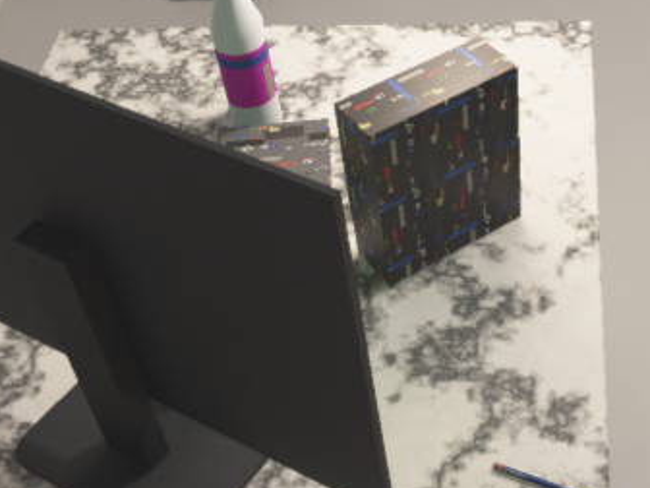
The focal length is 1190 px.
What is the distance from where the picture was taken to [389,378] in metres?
1.16

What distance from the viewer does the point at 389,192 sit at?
1.16 metres

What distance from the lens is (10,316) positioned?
1.13 m

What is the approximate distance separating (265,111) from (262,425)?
0.56 metres

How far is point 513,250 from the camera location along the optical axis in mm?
1256

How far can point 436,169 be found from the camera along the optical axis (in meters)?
1.18

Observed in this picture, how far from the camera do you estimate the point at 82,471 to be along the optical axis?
1.12 meters

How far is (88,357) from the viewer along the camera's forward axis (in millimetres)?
1015

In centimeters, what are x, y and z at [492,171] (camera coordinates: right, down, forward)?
(17.3, -7.5, 122.2)

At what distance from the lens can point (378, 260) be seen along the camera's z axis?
4.064 ft

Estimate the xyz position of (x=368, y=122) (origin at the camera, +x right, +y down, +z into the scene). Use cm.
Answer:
(4.1, -11.3, 111.8)

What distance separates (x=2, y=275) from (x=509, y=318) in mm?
481

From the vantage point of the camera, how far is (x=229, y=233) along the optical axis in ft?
2.62

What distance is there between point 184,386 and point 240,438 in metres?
0.06

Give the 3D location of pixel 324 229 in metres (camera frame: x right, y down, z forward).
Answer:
(0.000, -0.009, 0.728)
